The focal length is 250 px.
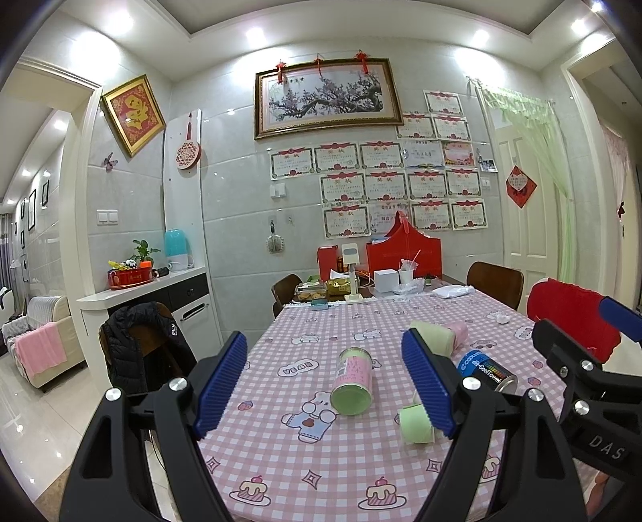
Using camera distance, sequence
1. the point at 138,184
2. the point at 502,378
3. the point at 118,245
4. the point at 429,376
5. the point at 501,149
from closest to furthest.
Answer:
the point at 429,376 < the point at 502,378 < the point at 118,245 < the point at 138,184 < the point at 501,149

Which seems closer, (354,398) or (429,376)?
(429,376)

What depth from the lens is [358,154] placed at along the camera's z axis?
1.41m

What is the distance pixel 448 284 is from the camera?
1050 mm

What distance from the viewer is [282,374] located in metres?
0.51

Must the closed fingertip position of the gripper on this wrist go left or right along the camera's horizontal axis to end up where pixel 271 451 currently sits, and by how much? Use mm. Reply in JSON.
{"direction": "left", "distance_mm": 74}

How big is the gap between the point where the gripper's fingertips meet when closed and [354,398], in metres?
0.28

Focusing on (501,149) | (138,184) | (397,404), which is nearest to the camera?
(397,404)

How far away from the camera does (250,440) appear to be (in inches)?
12.03

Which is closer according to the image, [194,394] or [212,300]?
[194,394]

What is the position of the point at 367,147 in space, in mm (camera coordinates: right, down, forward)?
(282, -753, 1398)

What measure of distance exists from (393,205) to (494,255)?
81.0 centimetres

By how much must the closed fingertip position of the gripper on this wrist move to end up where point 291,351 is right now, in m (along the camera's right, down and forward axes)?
(-0.082, 0.182, 0.492)

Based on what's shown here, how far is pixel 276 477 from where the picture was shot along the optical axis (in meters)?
0.23

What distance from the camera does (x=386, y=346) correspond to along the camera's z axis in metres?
0.59

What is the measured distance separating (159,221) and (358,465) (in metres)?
1.84

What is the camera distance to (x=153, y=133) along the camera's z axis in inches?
52.31

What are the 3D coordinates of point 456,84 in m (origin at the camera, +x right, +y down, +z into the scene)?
(0.987, -1.356, 1.245)

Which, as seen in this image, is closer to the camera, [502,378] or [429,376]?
[429,376]

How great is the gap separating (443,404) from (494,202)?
1801 mm

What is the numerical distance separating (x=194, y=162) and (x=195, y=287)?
86.0cm

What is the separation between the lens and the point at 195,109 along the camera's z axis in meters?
1.44

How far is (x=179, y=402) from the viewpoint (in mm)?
63

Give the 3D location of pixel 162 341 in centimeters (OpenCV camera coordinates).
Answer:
(-72.0, 32.9, 91.4)

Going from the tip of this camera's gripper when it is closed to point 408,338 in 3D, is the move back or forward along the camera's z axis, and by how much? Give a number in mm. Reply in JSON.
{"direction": "back", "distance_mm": 22}

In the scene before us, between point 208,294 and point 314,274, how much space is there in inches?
29.86

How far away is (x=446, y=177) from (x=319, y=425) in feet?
5.11
